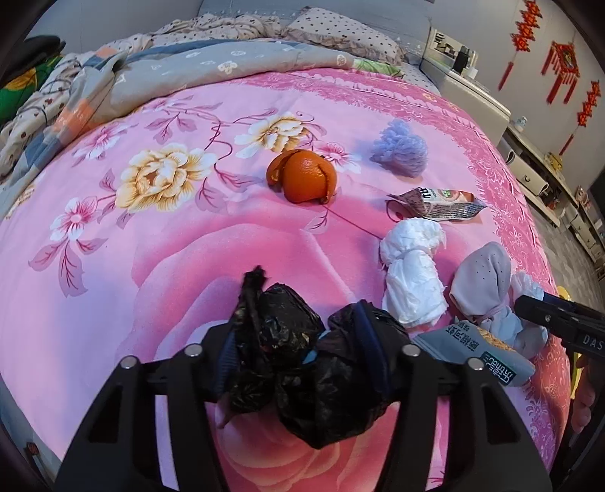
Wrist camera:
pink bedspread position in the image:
113,265
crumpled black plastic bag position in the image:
287,340
